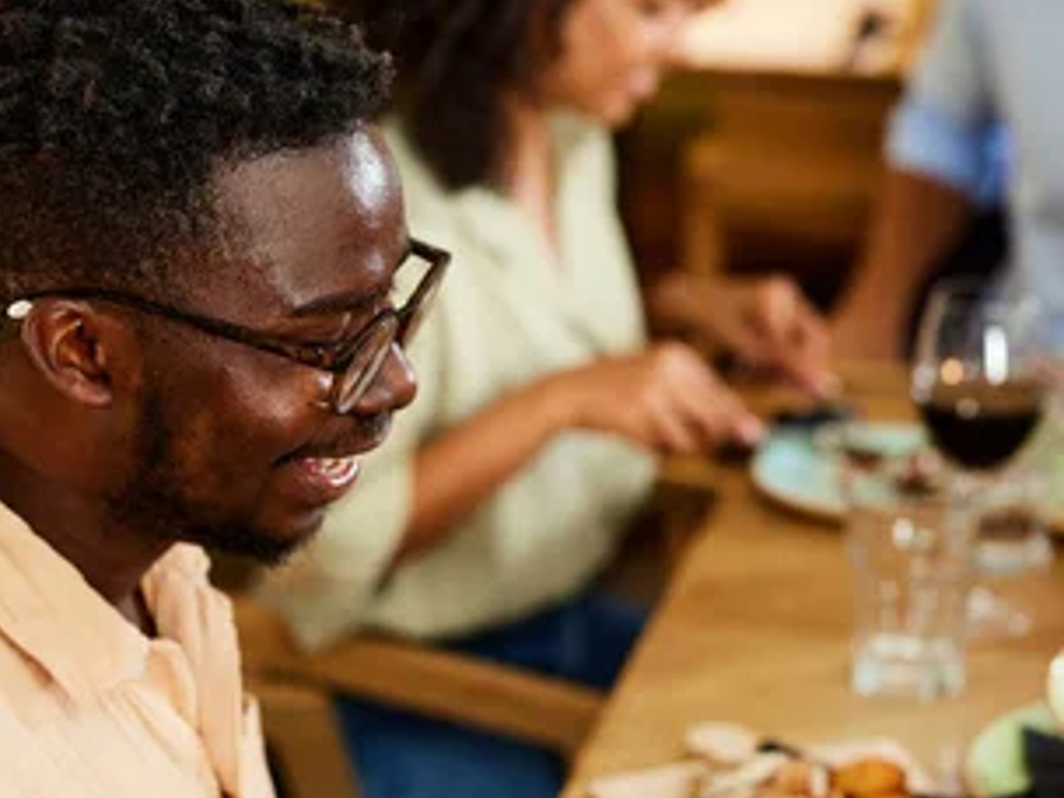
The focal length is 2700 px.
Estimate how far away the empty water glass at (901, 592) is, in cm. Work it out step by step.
Endpoints: (918, 453), (918, 701)
Real size ≈ 17.6 cm
Size in the image = 701 − 453 = 248 px
Depth = focal length × real size ÷ size in the image = 2700 × 17.6 ÷ 248 = 191.6 cm
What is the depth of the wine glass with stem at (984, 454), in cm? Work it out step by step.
Endpoints: (980, 281), (980, 632)
Real size ≈ 28.6 cm
Size in the image = 632 − 281 = 351 px
Depth = focal length × real size ÷ size in the image = 2700 × 28.6 ÷ 351 = 220.0 cm
